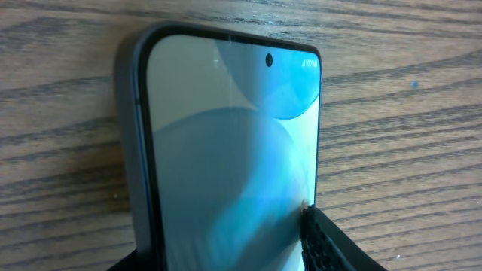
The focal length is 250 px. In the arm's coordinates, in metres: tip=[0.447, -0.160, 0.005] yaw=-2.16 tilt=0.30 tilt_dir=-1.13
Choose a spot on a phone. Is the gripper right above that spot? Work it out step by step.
Phone: at (218, 86)
Where the gripper would land: (239, 222)
Gap right in the image ≈ -0.009 m
Gap up in the image ≈ 0.052 m
Image right, in the arm's axes = (cos(yaw), sin(yaw)) = (cos(-2.16), sin(-2.16)) = (-0.556, -0.831)
Image up, in the arm's axes = (-sin(yaw), cos(yaw)) = (0.831, -0.556)
Move = gap right · image right + gap up · image up = -0.009 · (-0.556, -0.831) + 0.052 · (0.831, -0.556) = (0.048, -0.021) m
New position = tip + move = (0.447, -0.160) + (0.048, -0.021) = (0.495, -0.181) m
Length of the move = √(0.048² + (-0.021)²) = 0.052 m
Lined up (within 0.02 m)? 0.052 ≥ 0.02, so no
